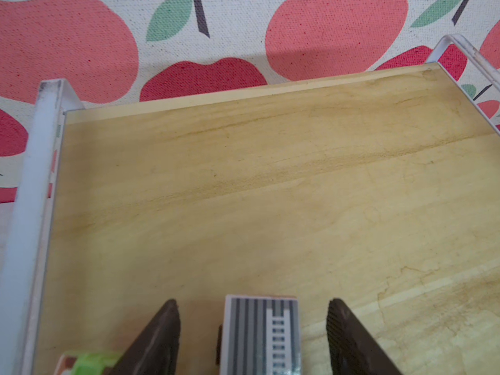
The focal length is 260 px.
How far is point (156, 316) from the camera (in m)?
0.08
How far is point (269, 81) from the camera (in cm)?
37.0
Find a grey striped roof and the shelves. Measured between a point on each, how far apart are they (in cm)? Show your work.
Grey striped roof: pixel (263, 341), depth ~ 8.0 cm
Shelves: pixel (292, 174), depth ~ 15.6 cm
Difference across the image ~ 4.8 cm
Depth difference = 15.6 - 8.0 = 7.6 cm
Distance = sqrt(difference across the image**2 + depth difference**2) = sqrt(4.8**2 + 7.6**2) = 9.0 cm
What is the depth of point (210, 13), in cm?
27.9
